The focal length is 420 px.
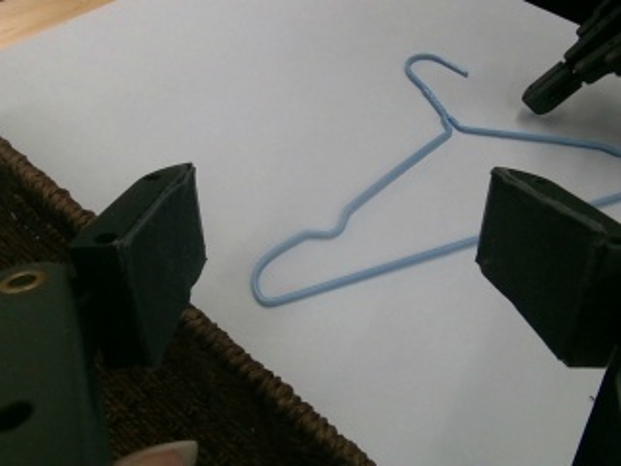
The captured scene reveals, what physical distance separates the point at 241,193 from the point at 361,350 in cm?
13.2

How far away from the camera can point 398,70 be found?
1.253ft

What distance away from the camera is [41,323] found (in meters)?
0.07

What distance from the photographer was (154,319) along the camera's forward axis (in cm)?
8.6

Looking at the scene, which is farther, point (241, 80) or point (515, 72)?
point (515, 72)

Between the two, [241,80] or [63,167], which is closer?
[63,167]

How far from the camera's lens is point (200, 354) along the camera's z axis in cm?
12.8

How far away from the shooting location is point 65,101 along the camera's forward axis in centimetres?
31.9

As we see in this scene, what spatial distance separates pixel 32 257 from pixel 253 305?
0.431 feet

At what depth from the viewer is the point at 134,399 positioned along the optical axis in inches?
8.18

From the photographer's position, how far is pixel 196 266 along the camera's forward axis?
0.11 metres

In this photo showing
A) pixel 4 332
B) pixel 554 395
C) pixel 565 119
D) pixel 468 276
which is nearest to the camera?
pixel 4 332

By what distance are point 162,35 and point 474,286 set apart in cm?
33.5

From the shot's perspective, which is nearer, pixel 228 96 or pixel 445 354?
pixel 445 354

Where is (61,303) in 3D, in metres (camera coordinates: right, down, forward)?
(-0.041, 0.012, 0.069)

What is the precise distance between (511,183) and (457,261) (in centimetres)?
19.1

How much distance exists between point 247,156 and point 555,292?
254mm

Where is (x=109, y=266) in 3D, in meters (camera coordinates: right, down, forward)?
(-0.036, 0.006, 0.075)

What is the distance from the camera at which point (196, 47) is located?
371 millimetres

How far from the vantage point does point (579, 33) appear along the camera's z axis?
334mm

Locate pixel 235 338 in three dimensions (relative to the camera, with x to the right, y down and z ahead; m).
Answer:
(-0.041, 0.059, 0.234)

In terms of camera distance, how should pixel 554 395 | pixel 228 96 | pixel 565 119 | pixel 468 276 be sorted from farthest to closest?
1. pixel 565 119
2. pixel 228 96
3. pixel 468 276
4. pixel 554 395

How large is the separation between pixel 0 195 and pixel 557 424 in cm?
32.8
